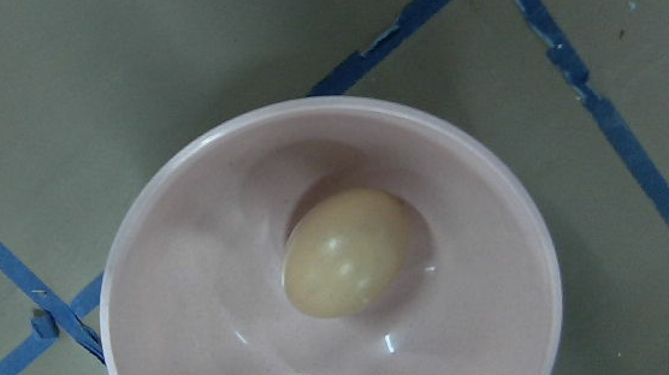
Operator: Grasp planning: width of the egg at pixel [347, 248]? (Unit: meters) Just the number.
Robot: 0.046
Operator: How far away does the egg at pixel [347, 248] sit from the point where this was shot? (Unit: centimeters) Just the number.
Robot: 21.0
